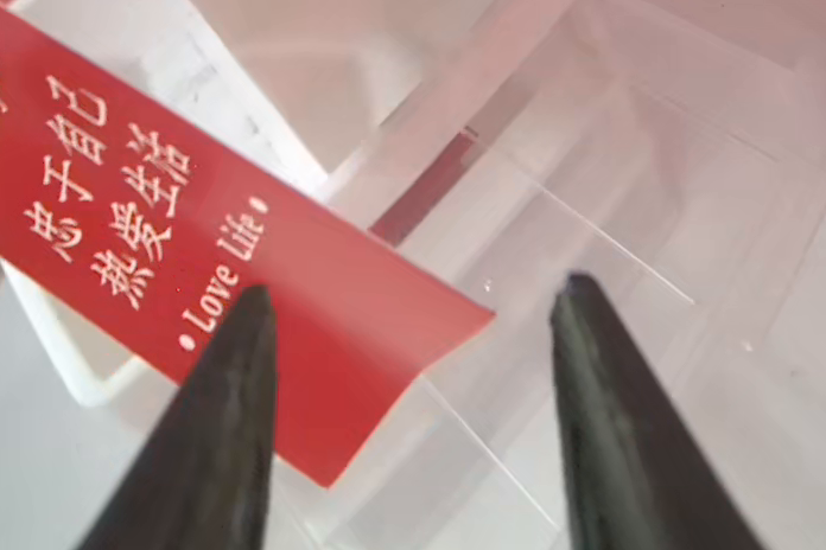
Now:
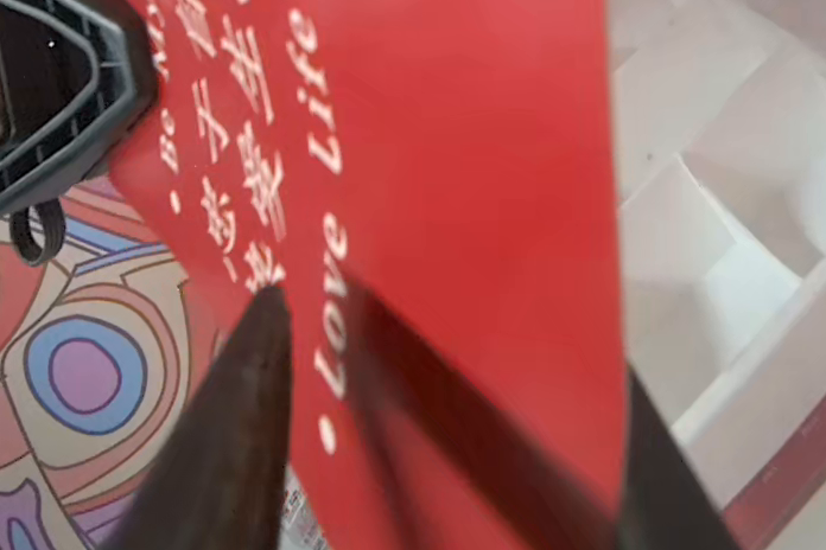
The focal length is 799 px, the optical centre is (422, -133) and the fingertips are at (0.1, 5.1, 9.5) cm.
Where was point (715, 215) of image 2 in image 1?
out of view
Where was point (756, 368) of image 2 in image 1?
[404, 123]
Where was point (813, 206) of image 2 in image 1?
out of view
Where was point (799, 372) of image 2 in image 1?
[436, 123]
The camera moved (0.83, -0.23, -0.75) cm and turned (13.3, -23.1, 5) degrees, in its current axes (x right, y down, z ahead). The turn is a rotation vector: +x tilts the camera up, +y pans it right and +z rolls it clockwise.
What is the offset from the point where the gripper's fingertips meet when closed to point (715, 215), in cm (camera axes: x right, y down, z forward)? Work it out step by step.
Same point in image 1: out of view, so can't triangulate
Estimated depth ≈ 30.2 cm
Right of the camera ≈ 11.1 cm
Down from the camera ≈ 12.3 cm
From the fingertips = (right, down, depth) − fingertips = (11.1, 12.3, 30.2) − (0.1, 5.1, 9.5) = (11.0, 7.2, 20.7) cm
Between the fingers? no
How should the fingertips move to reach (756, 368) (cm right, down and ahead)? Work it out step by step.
Same point in image 1: (404, 123)
Lens distortion: small, but non-square pixels can throw off triangulation
Estimated depth ≈ 24.6 cm
Right of the camera ≈ 10.4 cm
Down from the camera ≈ 14.4 cm
From the fingertips = (right, down, depth) − fingertips = (10.4, 14.4, 24.6) − (0.1, 5.1, 9.5) = (10.3, 9.3, 15.1) cm
Between the fingers? no
